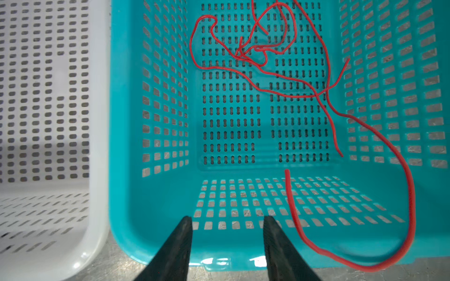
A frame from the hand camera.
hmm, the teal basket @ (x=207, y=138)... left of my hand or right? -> Should be left.
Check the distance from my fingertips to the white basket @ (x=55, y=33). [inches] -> The fingertips are 12.3 inches from the white basket @ (x=55, y=33).
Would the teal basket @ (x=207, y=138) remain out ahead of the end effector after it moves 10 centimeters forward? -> Yes
